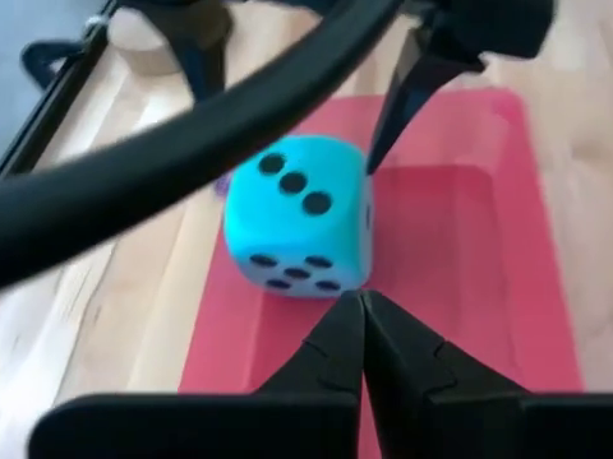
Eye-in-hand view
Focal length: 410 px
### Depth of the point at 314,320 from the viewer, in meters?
0.279m

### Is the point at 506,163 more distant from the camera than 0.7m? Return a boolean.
false

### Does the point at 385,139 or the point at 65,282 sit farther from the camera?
the point at 65,282

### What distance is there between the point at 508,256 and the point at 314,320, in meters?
0.139m

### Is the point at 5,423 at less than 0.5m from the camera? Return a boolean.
true

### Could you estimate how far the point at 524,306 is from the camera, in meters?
0.255m

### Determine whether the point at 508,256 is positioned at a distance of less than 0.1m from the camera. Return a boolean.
false

